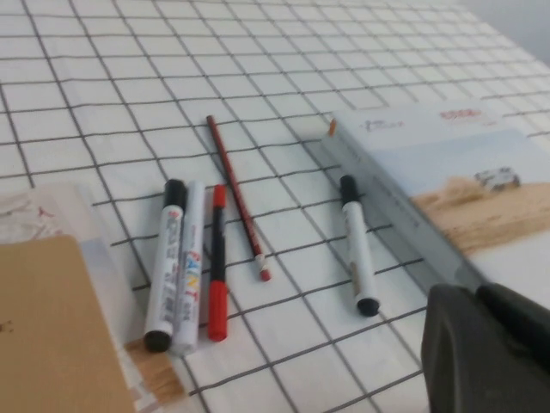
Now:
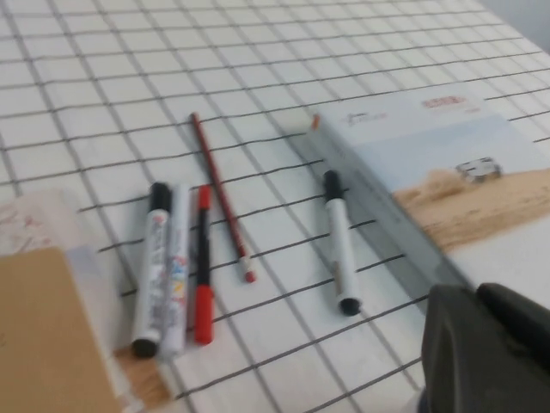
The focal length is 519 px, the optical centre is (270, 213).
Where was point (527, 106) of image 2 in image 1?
[542, 124]
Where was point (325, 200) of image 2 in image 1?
[341, 203]
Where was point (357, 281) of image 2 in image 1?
[375, 283]
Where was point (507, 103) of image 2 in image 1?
[523, 120]
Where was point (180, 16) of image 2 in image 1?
[197, 26]
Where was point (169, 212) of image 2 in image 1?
[184, 208]
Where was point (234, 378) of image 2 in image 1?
[248, 376]
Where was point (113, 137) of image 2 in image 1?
[130, 135]
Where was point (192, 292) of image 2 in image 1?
[205, 288]
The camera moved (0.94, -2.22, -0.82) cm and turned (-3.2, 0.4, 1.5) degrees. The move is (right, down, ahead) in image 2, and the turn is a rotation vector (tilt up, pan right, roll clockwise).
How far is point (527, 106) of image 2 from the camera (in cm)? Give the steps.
Same point in image 1: (542, 124)
Lens distortion: small
With the camera's turn undone = (542, 124) rotated by (3.2, -0.4, -1.5) degrees = (538, 87)
Parallax in y = 87 - 106 = -19 px
Pixels from centre = 87 - 213 = -126 px
Depth = (focal length × move down - pixels from centre × move ahead) / parallax = (519 × (-2.22) - (-126) × (-0.82)) / (-19) = (-1152.18 - 103.32) / (-19) = -1255.5 / (-19) = 66.1 cm
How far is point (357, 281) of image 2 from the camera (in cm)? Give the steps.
Same point in image 1: (375, 283)
Lens distortion: small
With the camera's turn undone = (375, 283) rotated by (3.2, -0.4, -1.5) degrees = (372, 251)
Parallax in y = 251 - 281 = -30 px
Pixels from centre = 251 - 213 = 38 px
Depth = (focal length × move down - pixels from centre × move ahead) / parallax = (519 × (-2.22) - 38 × (-0.82)) / (-30) = (-1152.18 - (-31.16)) / (-30) = -1121.02 / (-30) = 37.4 cm
